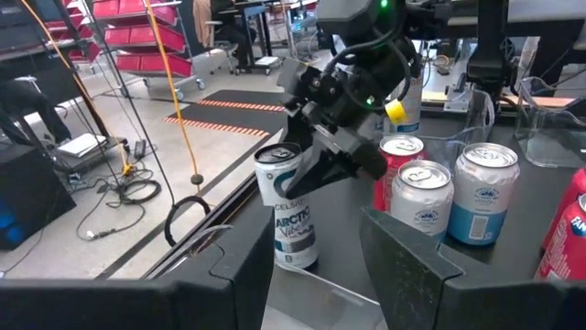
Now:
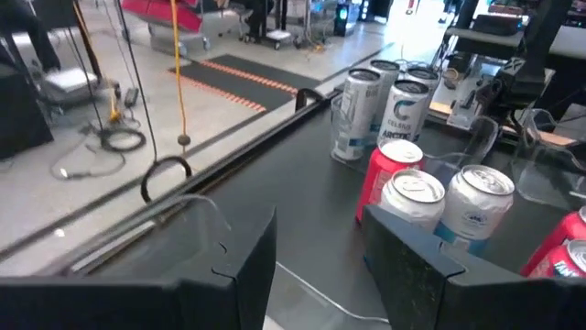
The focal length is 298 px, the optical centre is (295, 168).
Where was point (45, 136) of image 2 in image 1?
[67, 203]
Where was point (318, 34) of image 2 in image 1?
[303, 51]
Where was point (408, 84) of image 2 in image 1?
hidden
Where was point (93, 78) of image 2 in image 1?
[103, 139]
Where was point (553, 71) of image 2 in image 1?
[538, 38]
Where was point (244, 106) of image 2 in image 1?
[247, 135]
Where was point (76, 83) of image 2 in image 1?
[87, 147]
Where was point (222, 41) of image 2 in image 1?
[215, 78]
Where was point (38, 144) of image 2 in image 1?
[63, 212]
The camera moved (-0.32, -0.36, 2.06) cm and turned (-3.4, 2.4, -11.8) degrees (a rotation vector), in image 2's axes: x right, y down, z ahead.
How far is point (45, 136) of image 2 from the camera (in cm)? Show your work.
Match in image 1: (67, 203)
Lens distortion: small
Without the rotation = (67, 203) rotated by (3.4, -2.4, 11.8) degrees = (46, 136)
Shift in x = 46 - 45 = 1 px, too small to triangulate
Estimated depth ~ 200.2 cm
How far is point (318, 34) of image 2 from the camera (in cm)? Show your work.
Match in image 1: (303, 51)
Lens distortion: small
Without the rotation = (303, 51) rotated by (3.4, -2.4, 11.8) degrees = (317, 33)
Shift in x = 317 - 318 = -1 px, too small to triangulate
Estimated depth ~ 470.6 cm
